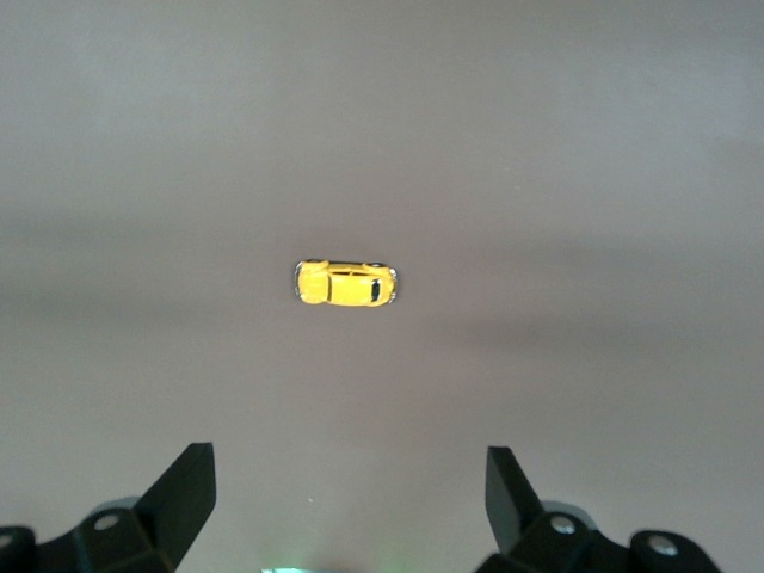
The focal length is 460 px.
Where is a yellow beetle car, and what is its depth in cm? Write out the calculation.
Position in the image: (322, 281)
Edge pixels: (294, 280), (396, 286)
Apparent size = √((396 − 294)² + (286 − 280)²) = 102 px
Actual size ≈ 11.2 cm
Depth = focal length × actual size ÷ apparent size = 460 × 11.2 ÷ 102 = 50.5 cm
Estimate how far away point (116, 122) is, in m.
0.475
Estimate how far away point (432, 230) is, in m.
0.511
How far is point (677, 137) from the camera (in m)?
0.482
